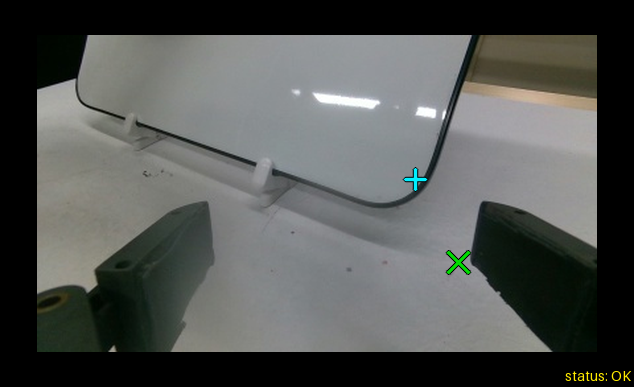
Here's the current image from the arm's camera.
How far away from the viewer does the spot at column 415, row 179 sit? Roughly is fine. 162 millimetres, roughly.
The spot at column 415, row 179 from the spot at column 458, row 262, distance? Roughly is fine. I'd say 57 millimetres.
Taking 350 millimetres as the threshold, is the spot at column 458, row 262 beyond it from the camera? no
